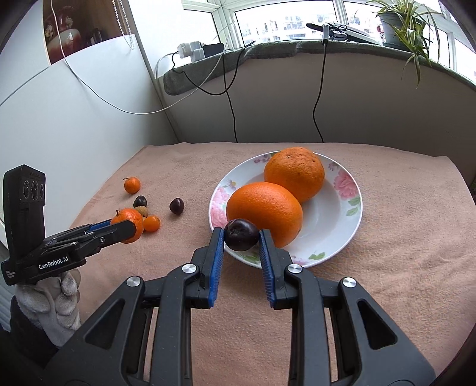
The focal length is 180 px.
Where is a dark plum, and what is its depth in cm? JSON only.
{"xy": [241, 234], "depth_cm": 11.2}
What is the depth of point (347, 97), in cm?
33.1
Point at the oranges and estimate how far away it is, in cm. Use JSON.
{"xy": [294, 172], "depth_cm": 18.6}
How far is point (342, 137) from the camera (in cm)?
40.0
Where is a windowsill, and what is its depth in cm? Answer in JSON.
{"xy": [297, 49], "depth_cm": 30.0}
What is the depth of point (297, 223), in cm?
15.6
